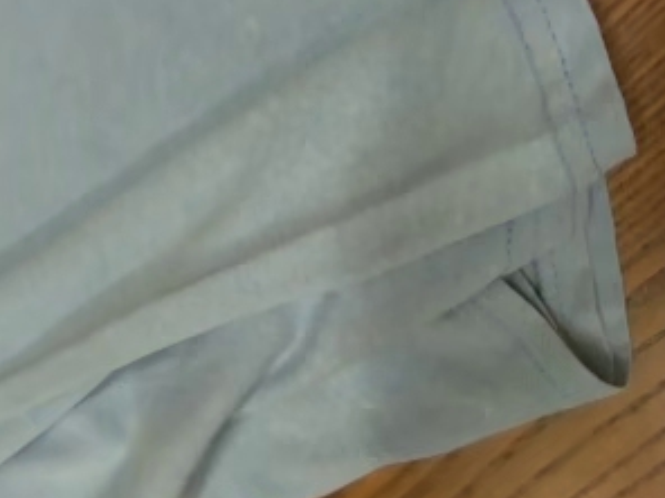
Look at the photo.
Order the spot at pixel <147, 404> and the spot at pixel <416, 28> by distance to the camera: which is closest?

The spot at pixel <416, 28> is closer to the camera.

Find the depth of the spot at pixel <452, 443>.

The camera is 22.0 centimeters from the spot at pixel <452, 443>.

Estimate how far from the lens the spot at pixel <324, 48> is.

Its depth is about 19.7 centimeters.

Estimate depth: the spot at pixel <659, 225>.

About 18.8 centimeters from the camera.

What's the distance from my viewpoint to the spot at pixel <230, 400>?

It's roughly 23.6 centimeters from the lens.

So is the spot at pixel <434, 382> further from the camera than 10 centimeters, would you say? True or false?

True.

